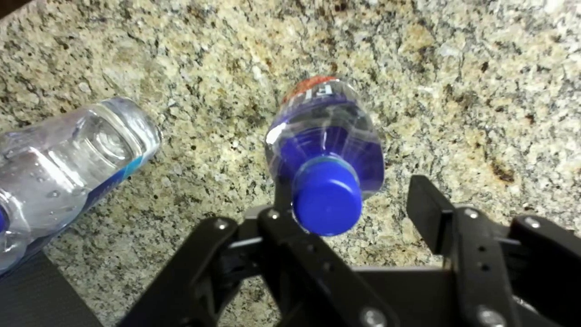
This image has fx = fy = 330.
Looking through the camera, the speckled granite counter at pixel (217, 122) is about 13 inches away.
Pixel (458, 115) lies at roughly 12 inches from the camera.
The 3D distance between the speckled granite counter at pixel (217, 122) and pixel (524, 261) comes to 10 inches.
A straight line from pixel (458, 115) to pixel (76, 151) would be 12 inches long.
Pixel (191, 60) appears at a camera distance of 12 inches.
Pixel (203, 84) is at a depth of 12 inches.
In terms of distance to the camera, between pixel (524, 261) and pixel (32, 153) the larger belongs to pixel (32, 153).
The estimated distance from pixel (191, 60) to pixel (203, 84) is 1 inch.
